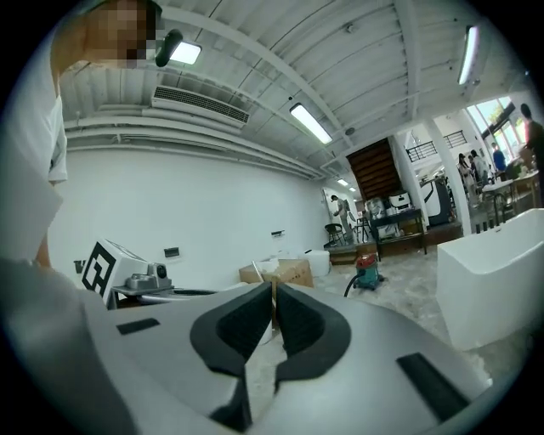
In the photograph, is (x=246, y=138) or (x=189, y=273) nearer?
(x=189, y=273)

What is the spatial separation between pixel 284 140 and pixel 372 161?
2746 millimetres

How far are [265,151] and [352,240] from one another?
3677mm

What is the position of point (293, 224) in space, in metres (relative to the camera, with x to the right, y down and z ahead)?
(0.450, 0.136, 2.947)

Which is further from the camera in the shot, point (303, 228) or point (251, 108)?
point (303, 228)

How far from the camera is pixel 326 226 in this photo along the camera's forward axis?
3.73 m

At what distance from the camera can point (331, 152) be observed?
3171 mm

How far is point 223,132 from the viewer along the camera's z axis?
1.57 meters

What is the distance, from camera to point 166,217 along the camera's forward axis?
131.7 centimetres

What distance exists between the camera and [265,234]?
91.73 inches

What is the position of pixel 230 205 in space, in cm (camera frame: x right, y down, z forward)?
(-69.5, -21.9, 199.3)

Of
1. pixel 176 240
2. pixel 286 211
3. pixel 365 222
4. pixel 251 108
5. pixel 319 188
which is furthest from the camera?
pixel 319 188

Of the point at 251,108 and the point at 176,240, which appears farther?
the point at 251,108

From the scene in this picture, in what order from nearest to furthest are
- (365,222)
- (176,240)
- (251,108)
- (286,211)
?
(176,240), (251,108), (286,211), (365,222)

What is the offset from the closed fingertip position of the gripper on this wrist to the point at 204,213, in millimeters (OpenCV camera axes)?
(-970, -126, 1566)

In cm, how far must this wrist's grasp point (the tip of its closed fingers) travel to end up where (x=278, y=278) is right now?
120.4

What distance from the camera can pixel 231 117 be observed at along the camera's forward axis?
1424 mm

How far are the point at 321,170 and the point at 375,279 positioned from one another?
342.6 centimetres

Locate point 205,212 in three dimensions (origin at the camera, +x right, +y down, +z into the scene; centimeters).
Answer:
(-97.0, -8.5, 168.3)

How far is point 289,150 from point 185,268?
10.055ft

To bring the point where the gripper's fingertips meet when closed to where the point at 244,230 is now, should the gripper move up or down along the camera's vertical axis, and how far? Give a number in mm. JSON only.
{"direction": "down", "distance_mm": 139}

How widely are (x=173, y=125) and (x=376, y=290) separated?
3326 millimetres

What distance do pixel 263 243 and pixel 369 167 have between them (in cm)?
387.4

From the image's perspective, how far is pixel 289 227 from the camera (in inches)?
111.49

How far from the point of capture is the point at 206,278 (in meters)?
1.48

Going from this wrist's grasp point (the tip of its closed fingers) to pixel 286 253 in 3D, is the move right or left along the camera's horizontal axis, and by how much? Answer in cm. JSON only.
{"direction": "right", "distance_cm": 21.5}

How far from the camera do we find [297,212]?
3165 mm
